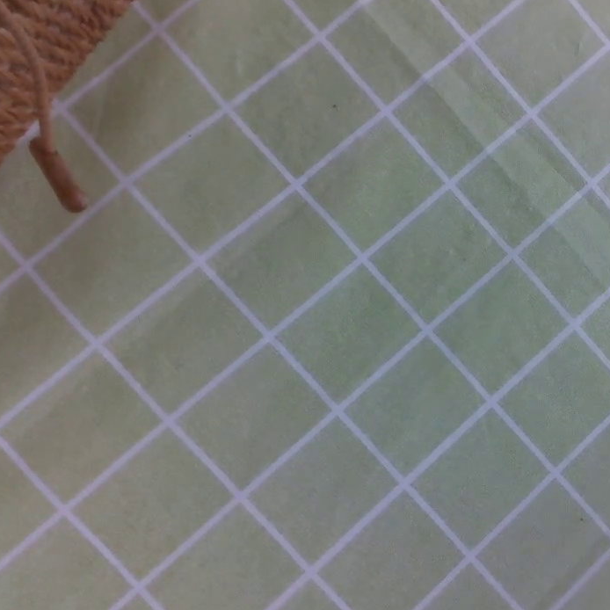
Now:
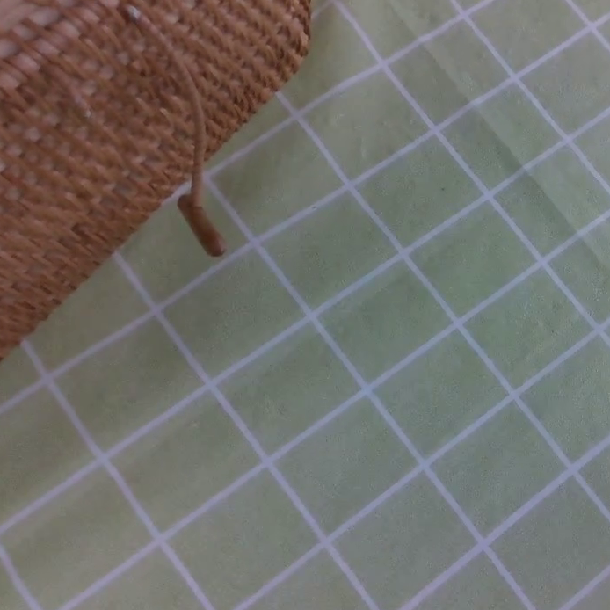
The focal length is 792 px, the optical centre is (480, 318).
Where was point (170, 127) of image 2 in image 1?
[4, 63]
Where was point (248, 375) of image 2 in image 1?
[137, 331]
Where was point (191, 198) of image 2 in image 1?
[42, 142]
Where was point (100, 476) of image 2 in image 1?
out of view
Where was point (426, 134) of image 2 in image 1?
[310, 41]
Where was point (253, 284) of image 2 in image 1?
[132, 230]
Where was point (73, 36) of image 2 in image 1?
out of view
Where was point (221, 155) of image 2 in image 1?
[78, 81]
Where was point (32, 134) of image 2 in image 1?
out of view
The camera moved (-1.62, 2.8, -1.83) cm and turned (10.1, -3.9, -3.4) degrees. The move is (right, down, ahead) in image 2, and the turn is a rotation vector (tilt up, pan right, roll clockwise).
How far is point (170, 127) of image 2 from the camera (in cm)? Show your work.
Same point in image 1: (4, 63)
Lens distortion: small
With the camera's turn undone = (4, 63) rotated by (-10.1, 3.9, 3.4) degrees = (103, 193)
Parallax in x = 103 − 170 = -67 px
Pixels from centre = 103 − 480 = -377 px
Depth = (focal length × move right − pixels from centre × move ahead) / parallax = (792 × (-1.62) − (-377) × (-1.83)) / (-67) = (-1283.04 − 689.91) / (-67) = -1972.95 / (-67) = 29.4 cm
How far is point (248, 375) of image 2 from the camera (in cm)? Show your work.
Same point in image 1: (137, 331)
Lens distortion: small
With the camera's turn undone = (137, 331) rotated by (-10.1, 3.9, 3.4) degrees = (190, 451)
Parallax in y = 451 − 375 = 76 px
Pixels from centre = 451 − 318 = 133 px
Depth = (focal length × move down − pixels from centre × move ahead) / parallax = (792 × 2.8 − 133 × (-1.83)) / 76 = (2217.6 − (-243.39)) / 76 = 2460.99 / 76 = 32.4 cm
